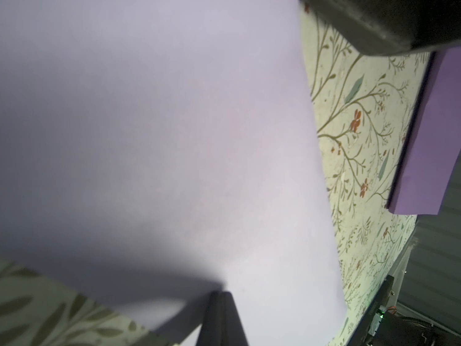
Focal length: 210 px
The axial distance from the jaws to the long pale purple rectangular paper near 460,67 is 20 centimetres.
To line the gripper up with the long pale purple rectangular paper near 460,67, it needs to move 27 centimetres right.
For the fingers to point right at the long pale purple rectangular paper near 460,67, the wrist-cam view says move up.
